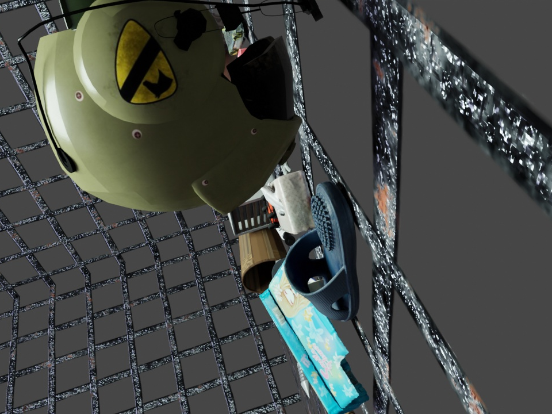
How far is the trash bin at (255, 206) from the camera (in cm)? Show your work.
Edges: (271, 174), (271, 228)
True span across the view ≈ 12.4 cm
Span in pixels = 228 − 174 = 54 px
Focal length ≈ 530 px
Distance = focal length × true span ÷ span in pixels = 530 × 12.4 ÷ 54 = 121.7 cm
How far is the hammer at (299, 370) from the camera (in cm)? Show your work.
Edges: (276, 260), (306, 397)
True span across the view ≈ 31.7 cm
Span in pixels = √((306 − 276)² + (397 − 260)²) = 140 px
Distance = focal length × true span ÷ span in pixels = 530 × 31.7 ÷ 140 = 120.0 cm
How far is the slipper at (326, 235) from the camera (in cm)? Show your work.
Edges: (325, 182), (333, 320)
True span across the view ≈ 17.9 cm
Span in pixels = √((333 − 325)² + (320 − 182)²) = 138 px
Distance = focal length × true span ÷ span in pixels = 530 × 17.9 ÷ 138 = 68.7 cm
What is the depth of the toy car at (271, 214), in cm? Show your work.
Edges: (262, 197), (279, 226)
True span across the view ≈ 6.8 cm
Span in pixels = √((279 − 262)² + (226 − 197)²) = 34 px
Distance = focal length × true span ÷ span in pixels = 530 × 6.8 ÷ 34 = 106.0 cm
